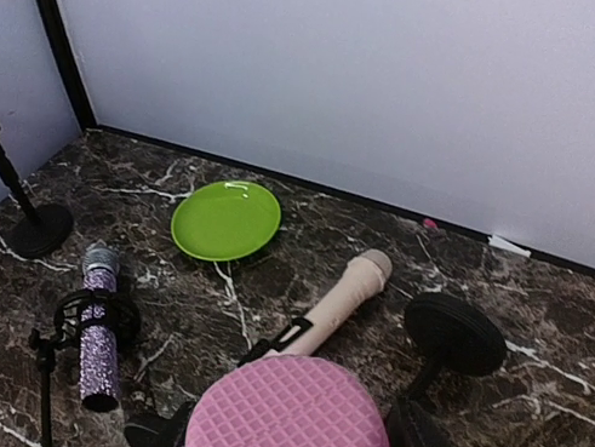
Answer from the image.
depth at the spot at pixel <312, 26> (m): 0.471
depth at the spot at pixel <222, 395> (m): 0.076
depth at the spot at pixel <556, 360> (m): 0.396
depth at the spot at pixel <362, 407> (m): 0.075
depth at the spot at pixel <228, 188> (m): 0.599
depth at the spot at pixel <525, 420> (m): 0.354
